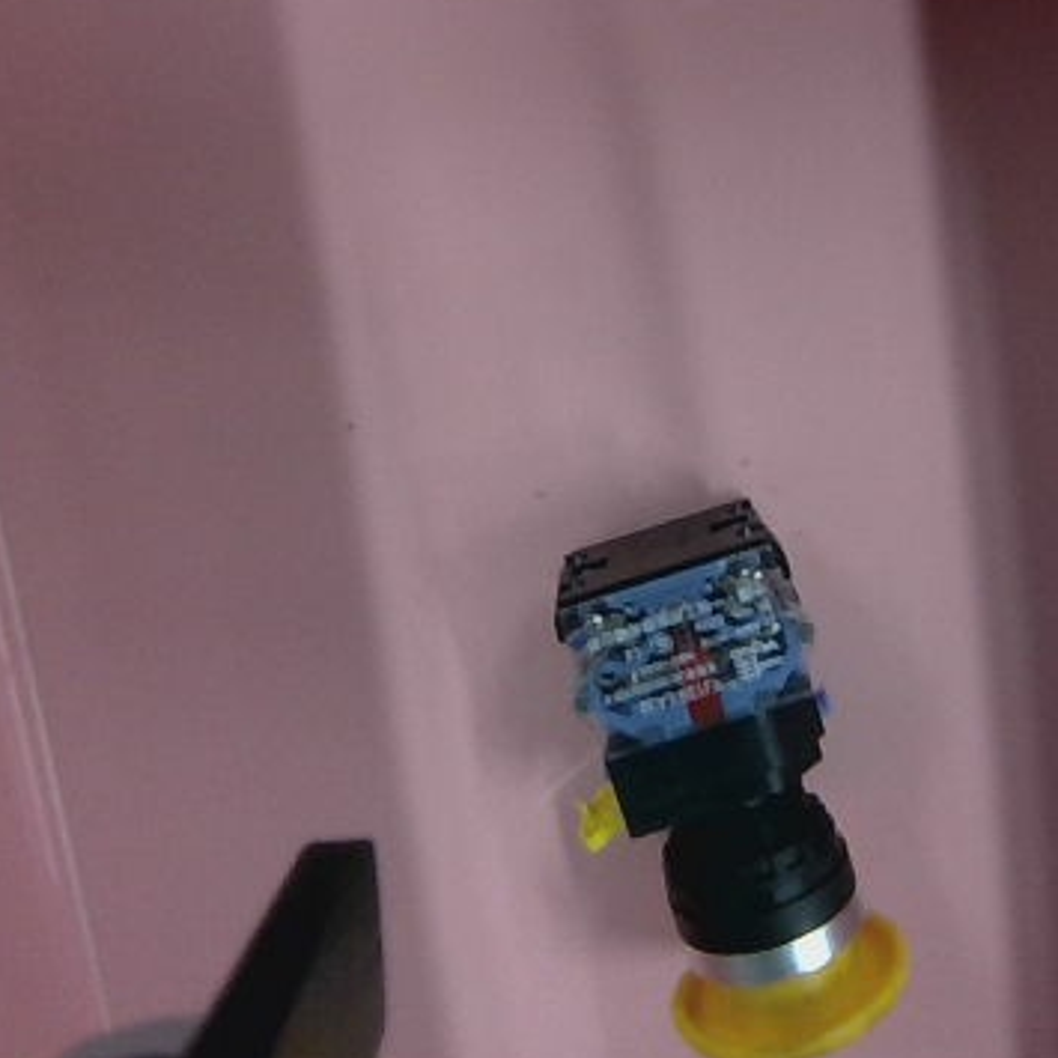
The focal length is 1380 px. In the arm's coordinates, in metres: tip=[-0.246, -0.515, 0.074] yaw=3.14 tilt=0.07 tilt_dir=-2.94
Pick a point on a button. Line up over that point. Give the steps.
Button: pixel (713, 794)
Spot straight below the gripper: (751, 731)
Gap right in the image ≈ -0.006 m
Gap up in the image ≈ -0.010 m
Image right, in the arm's axes = (cos(yaw), sin(yaw)) = (cos(3.14), sin(3.14)) = (-1.000, 0.002)
Image up, in the arm's axes = (-sin(yaw), cos(yaw)) = (-0.002, -1.000)
Move = gap right × image right + gap up × image up = -0.006 × (-1.000, 0.002) + (-0.010) × (-0.002, -1.000) = (0.006, 0.010) m
Goal = tip + move = (-0.246, -0.515) + (0.006, 0.010) = (-0.240, -0.505) m
Distance to move = √(0.006² + 0.010²) = 0.012 m
Already lined up (within 0.02 m)? 0.012 < 0.02, so yes
